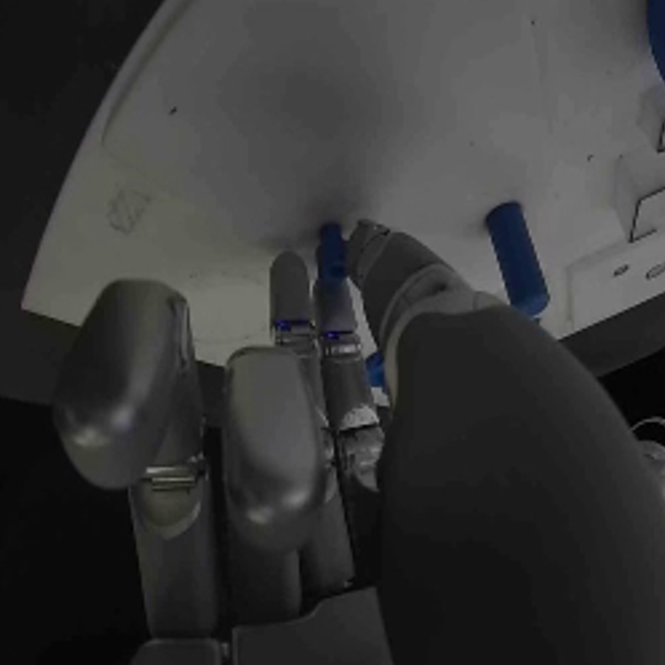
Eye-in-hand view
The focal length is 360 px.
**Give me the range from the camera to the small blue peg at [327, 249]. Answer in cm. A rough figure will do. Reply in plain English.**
Maybe 13 centimetres.

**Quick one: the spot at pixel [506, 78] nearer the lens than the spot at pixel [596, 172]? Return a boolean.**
true

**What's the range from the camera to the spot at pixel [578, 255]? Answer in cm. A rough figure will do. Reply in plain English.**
Looks like 19 centimetres.

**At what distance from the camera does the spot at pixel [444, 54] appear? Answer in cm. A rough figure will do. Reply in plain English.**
8 centimetres, roughly.

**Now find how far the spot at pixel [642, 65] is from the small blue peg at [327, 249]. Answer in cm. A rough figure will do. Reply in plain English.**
roughly 13 centimetres

